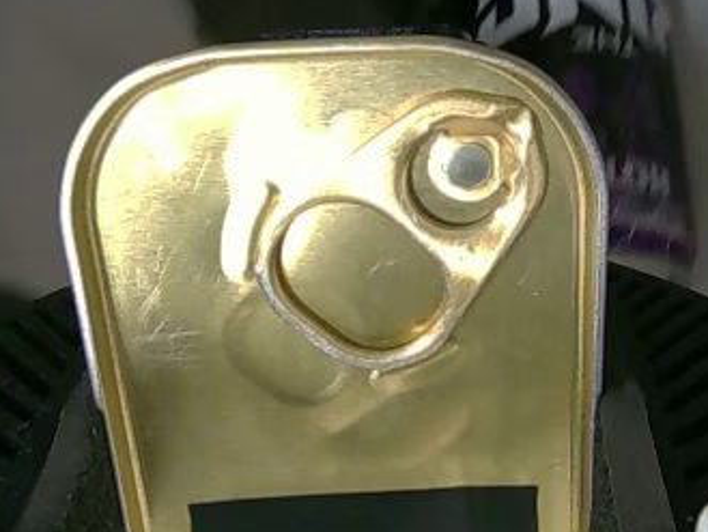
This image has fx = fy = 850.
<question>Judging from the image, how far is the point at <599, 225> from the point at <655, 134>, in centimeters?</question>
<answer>10.7 cm</answer>
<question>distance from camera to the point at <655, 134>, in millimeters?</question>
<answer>179 mm</answer>
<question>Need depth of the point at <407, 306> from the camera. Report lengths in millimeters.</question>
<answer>87 mm</answer>
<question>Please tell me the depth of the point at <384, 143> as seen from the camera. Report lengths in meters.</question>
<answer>0.083 m</answer>
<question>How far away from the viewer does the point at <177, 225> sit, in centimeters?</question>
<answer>8.6 cm</answer>
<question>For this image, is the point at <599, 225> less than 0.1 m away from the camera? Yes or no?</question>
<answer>yes</answer>
